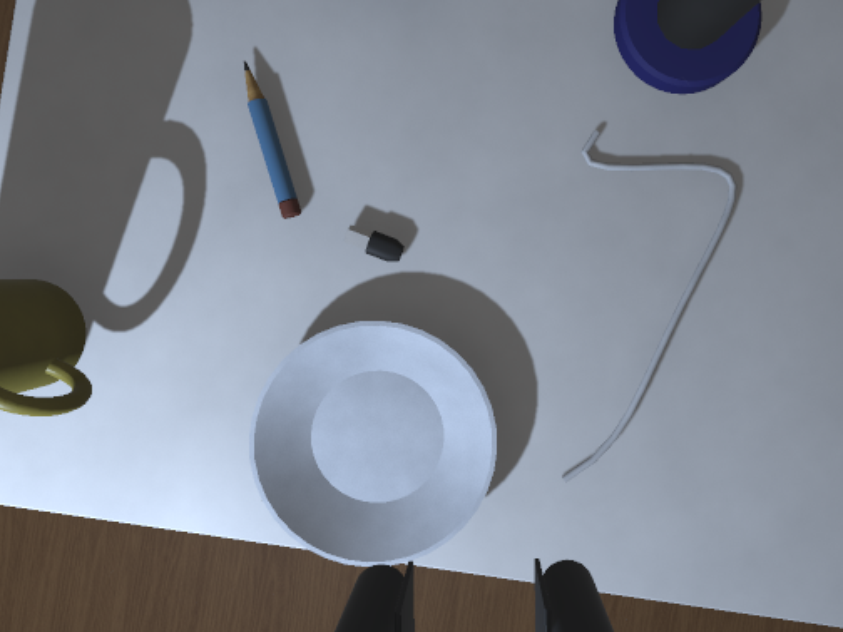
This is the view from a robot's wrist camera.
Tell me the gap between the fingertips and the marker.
Right now, the marker is 354 mm from the gripper tips.

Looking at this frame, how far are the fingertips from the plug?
The distance from the fingertips to the plug is 317 mm.

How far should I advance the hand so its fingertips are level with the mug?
The approach-axis offset between the TCP and the mug is 240 mm.

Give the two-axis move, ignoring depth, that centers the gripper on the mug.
Pointing the fingers straight at the mug calls for a shift of 247 mm to the left and 35 mm up.

